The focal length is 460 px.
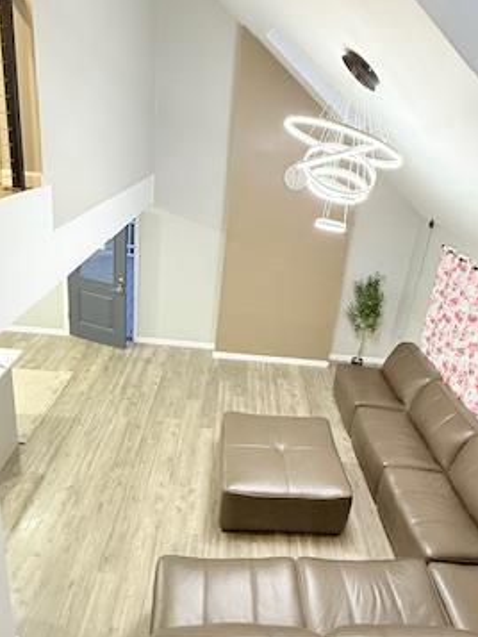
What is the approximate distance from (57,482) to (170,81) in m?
4.05

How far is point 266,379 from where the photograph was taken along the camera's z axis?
5.64 metres

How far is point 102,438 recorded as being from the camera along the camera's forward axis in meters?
4.31

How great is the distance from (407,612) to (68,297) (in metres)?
4.83

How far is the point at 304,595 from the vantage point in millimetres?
2588

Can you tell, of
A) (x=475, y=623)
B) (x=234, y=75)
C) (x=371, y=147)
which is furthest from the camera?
(x=234, y=75)

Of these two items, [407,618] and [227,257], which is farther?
[227,257]

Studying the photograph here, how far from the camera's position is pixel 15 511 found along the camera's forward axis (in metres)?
3.48

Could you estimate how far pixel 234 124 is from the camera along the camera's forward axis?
16.3 feet

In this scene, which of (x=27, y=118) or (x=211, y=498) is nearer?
(x=27, y=118)

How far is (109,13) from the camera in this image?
3079mm

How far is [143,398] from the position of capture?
16.3 ft

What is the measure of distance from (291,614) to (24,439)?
277 cm

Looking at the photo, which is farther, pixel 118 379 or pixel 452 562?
pixel 118 379

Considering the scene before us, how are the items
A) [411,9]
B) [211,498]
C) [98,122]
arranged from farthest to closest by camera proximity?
[211,498], [98,122], [411,9]

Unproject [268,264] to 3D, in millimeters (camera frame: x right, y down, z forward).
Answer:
(366, -657, 5561)

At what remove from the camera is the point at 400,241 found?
5.40 metres

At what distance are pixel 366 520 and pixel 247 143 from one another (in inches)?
153

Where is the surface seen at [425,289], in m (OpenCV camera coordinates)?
(2.16, -0.34, 5.27)

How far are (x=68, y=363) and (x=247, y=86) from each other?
144 inches

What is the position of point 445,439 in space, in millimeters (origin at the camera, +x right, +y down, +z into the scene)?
(1647, 958, 3678)

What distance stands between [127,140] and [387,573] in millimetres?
3795

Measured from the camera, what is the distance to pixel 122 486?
3.79 m
